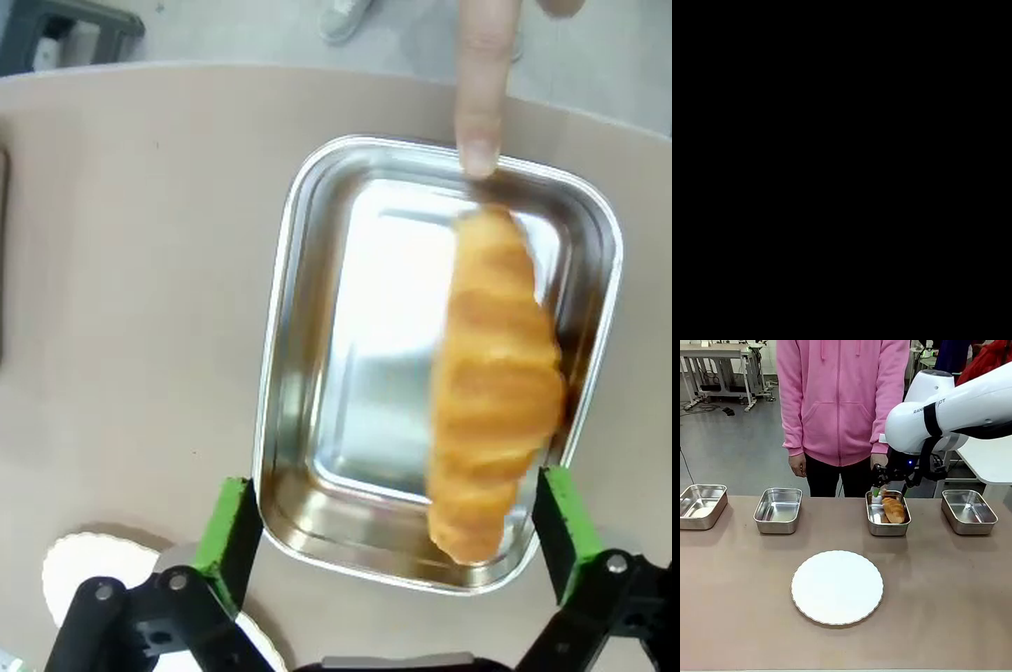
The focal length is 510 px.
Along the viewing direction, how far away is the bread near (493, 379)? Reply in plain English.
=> The depth is 17.1 centimeters.
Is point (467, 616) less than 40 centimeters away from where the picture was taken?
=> yes
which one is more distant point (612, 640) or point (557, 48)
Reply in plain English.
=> It would be point (557, 48).
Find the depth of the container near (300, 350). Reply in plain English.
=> 23.0 centimeters, roughly.
